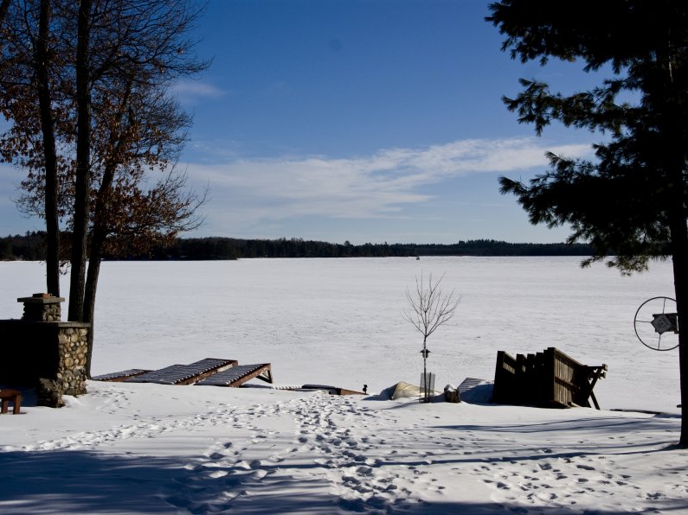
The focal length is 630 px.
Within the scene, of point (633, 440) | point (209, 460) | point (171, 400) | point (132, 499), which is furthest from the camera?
point (171, 400)

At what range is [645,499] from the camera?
535 centimetres

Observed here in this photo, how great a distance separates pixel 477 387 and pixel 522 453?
242 inches

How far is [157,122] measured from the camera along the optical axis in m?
15.8

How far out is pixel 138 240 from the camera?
51.7 feet

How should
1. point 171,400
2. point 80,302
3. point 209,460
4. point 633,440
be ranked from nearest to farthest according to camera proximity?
point 209,460, point 633,440, point 171,400, point 80,302

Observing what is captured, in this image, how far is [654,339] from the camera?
22544 millimetres

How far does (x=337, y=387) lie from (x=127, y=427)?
22.2ft

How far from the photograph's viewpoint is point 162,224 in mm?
15918

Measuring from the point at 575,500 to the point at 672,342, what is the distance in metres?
18.1

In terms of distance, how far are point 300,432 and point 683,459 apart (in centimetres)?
429

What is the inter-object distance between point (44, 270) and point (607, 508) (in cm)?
6954

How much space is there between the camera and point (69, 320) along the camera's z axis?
481 inches

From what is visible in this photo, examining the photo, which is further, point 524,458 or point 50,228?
point 50,228

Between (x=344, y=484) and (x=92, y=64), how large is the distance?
1038cm

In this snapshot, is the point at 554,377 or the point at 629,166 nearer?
the point at 629,166

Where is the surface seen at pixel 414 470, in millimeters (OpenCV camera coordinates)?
(677, 2063, 6130)

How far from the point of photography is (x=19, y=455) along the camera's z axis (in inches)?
246

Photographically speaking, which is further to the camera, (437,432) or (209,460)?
(437,432)

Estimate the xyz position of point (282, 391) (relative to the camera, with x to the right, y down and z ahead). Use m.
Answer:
(-1.24, 2.69, 12.71)

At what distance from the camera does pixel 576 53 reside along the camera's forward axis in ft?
27.1

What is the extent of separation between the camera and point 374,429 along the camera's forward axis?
842cm

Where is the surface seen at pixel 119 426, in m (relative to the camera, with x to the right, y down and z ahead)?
(-2.94, 2.22, 8.22)
